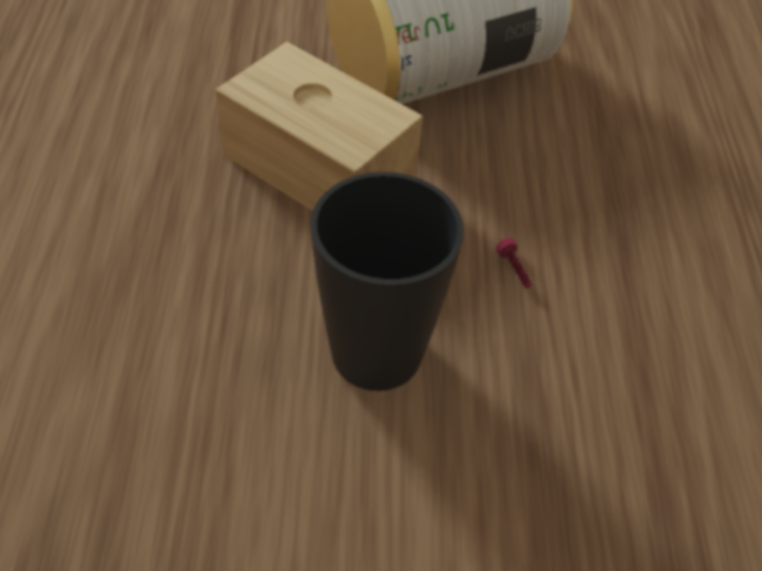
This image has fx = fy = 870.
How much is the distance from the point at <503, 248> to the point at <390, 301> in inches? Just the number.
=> 4.6
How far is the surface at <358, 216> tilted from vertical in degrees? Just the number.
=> 5
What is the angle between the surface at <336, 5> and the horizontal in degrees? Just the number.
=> 90
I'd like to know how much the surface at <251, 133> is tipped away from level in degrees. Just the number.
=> 90
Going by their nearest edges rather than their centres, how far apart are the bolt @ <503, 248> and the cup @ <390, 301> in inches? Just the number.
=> 2.1
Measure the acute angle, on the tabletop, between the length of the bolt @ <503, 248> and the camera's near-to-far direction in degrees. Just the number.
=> 23
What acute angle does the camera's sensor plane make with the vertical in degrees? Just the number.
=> 51
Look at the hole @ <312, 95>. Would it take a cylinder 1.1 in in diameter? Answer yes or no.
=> no
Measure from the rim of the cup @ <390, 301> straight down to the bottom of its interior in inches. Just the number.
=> 2.8
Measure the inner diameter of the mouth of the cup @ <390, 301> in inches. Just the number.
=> 2.0
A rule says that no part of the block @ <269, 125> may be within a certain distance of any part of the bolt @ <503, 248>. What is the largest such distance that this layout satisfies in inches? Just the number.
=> 2.3
